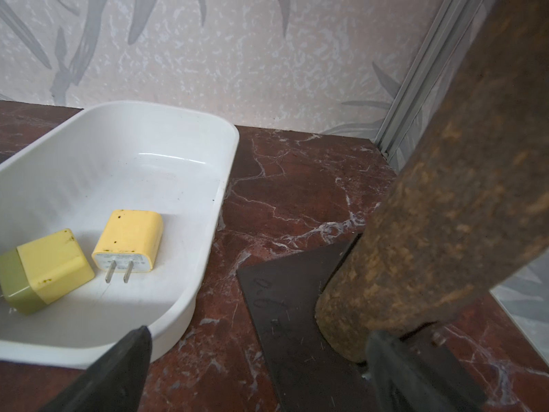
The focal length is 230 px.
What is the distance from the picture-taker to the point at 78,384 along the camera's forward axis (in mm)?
60

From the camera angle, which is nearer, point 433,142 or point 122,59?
point 433,142

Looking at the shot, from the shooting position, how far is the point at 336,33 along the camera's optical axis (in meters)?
0.382

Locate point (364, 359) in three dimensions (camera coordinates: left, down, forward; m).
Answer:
(-0.060, 0.098, 0.162)

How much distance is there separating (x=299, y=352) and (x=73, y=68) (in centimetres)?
49.1

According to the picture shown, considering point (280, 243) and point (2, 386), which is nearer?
point (2, 386)

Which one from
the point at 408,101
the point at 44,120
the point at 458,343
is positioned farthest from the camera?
the point at 408,101

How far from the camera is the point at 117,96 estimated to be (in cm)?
38.3

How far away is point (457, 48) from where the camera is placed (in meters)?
0.381

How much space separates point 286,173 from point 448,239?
24.8 centimetres

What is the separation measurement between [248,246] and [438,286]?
0.520ft

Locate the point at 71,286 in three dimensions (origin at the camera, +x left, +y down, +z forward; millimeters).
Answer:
(151, 55, 159)

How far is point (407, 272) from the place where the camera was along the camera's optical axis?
0.358ft

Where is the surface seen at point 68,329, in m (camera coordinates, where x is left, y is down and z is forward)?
(0.142, 0.079, 0.148)

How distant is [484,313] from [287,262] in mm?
191

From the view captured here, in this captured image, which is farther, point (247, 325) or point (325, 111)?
point (325, 111)

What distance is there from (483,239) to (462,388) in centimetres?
15.9

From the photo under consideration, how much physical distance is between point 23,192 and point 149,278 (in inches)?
4.49

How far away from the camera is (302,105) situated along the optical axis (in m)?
0.445

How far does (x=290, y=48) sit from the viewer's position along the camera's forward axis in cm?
38.5

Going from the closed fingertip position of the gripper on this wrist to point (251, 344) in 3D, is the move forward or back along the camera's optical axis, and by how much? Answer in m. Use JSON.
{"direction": "forward", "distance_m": 0.075}

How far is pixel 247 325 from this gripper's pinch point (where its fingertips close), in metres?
0.092

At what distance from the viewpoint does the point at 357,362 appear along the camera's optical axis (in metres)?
0.167

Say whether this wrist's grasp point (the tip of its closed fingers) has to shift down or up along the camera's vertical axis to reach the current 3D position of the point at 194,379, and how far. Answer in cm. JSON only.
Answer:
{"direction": "down", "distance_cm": 5.5}

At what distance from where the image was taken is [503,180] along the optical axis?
7.6 cm

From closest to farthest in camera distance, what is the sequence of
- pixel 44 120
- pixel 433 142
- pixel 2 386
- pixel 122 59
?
pixel 433 142 → pixel 2 386 → pixel 44 120 → pixel 122 59

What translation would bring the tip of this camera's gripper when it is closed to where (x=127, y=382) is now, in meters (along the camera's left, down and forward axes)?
(0.044, 0.006, -0.019)
